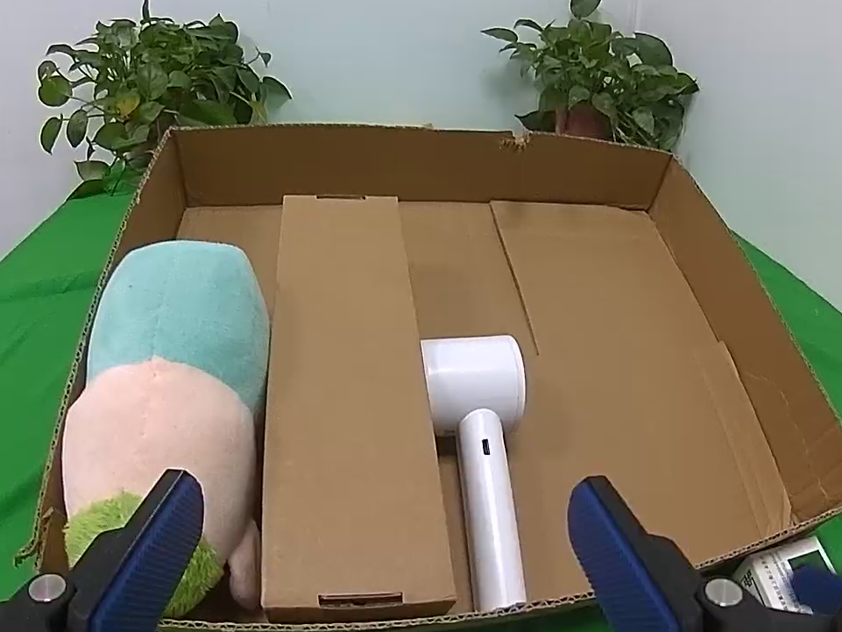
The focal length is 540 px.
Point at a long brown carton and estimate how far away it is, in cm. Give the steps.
Position in the image: (350, 389)
Edge pixels: (266, 410), (429, 410)
Span in pixels = 429 − 266 = 163 px
True span ≈ 7.8 cm
Distance = focal length × true span / span in pixels = 540 × 7.8 / 163 = 25.8 cm
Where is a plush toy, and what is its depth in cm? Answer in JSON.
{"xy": [171, 389], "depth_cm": 21.2}
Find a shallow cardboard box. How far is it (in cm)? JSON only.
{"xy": [767, 389], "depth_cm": 33.6}
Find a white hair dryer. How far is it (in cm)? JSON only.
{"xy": [482, 424], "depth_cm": 28.4}
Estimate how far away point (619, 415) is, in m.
0.341
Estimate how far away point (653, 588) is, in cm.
7.5
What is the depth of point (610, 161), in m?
0.452
